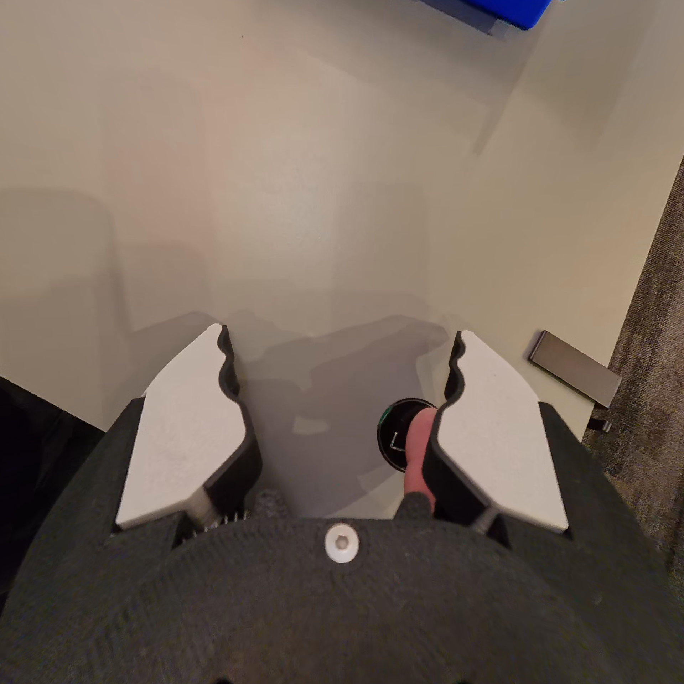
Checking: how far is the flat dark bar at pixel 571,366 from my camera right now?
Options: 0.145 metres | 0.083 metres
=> 0.145 metres
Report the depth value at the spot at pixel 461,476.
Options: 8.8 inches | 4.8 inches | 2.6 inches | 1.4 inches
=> 2.6 inches
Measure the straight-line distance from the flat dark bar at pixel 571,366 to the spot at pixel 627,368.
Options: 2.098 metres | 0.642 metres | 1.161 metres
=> 1.161 metres
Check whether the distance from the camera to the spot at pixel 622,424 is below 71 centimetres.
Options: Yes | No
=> No
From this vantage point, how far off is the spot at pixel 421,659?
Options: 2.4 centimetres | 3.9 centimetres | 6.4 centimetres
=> 3.9 centimetres
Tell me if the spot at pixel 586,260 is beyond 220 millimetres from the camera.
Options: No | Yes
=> No
